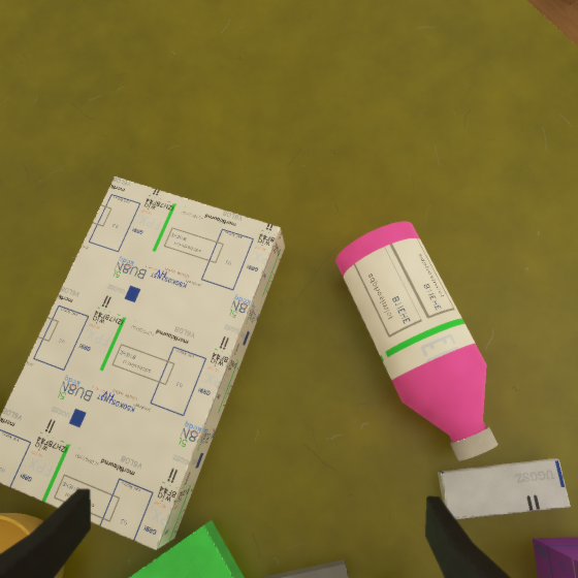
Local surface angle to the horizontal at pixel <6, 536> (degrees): 0
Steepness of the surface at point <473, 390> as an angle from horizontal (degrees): 40
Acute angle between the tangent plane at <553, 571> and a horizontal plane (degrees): 90
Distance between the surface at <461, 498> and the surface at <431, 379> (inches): 4
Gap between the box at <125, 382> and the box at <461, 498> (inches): 7
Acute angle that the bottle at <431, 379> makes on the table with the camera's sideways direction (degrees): 67
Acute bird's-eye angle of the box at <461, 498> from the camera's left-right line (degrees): 6
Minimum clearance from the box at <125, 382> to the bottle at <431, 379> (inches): 2
